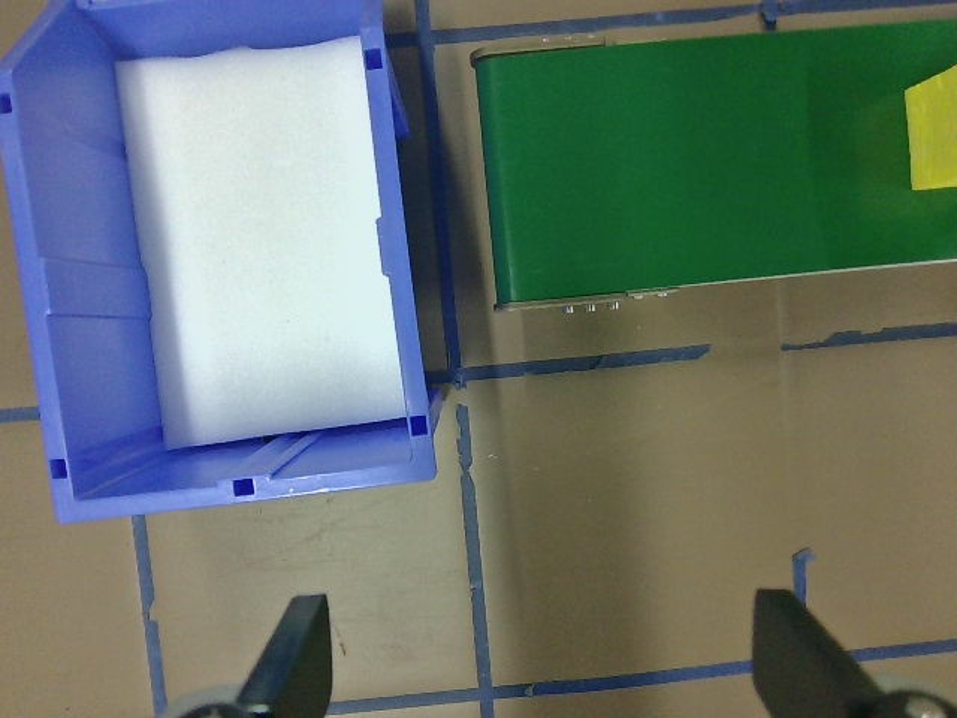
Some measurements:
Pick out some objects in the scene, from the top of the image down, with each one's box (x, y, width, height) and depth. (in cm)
blue plastic bin: [0, 0, 435, 522]; 39.4 cm
green box: [474, 21, 483, 286]; 42.1 cm
white foam sheet: [117, 37, 288, 412]; 45.4 cm

